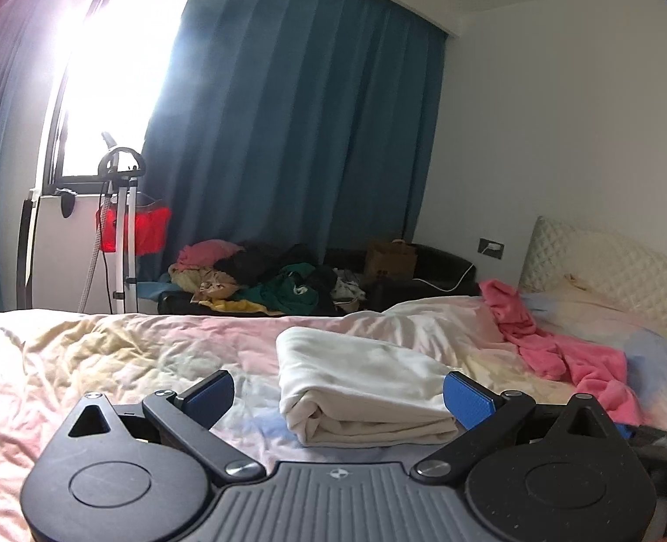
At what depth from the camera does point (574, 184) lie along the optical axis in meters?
1.218

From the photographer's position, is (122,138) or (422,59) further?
(422,59)

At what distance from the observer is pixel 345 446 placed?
41.9 cm

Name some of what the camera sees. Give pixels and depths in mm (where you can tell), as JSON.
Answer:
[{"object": "folded white garment", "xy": [362, 380]}, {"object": "bed", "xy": [118, 350], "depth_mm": 543}]

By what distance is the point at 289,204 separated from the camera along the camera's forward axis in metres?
1.805

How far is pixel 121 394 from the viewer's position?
0.441 metres

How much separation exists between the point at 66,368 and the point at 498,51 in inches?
98.48

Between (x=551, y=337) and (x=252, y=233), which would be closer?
(x=551, y=337)

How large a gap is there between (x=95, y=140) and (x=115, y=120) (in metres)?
0.164

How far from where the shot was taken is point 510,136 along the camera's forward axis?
1.546 m

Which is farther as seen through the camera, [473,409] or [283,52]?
[283,52]

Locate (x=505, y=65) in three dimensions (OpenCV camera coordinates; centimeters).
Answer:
(104.6, -130.5, 152.4)

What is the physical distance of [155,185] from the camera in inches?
56.35

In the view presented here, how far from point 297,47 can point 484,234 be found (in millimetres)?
1515

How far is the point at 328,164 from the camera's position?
72.27 inches

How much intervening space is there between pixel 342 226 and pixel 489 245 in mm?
883

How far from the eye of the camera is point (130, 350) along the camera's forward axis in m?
0.552

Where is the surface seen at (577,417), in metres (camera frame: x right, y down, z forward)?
(0.074, 0.043, 0.071)
